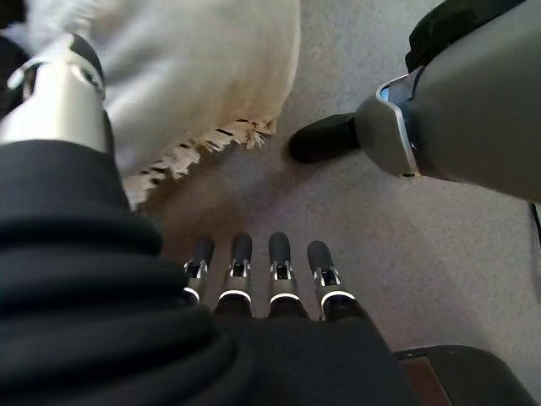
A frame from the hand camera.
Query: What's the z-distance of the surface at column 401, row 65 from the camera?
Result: about 34.7 cm
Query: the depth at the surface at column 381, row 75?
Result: about 35.1 cm
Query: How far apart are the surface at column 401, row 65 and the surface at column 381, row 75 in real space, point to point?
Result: about 2.9 cm
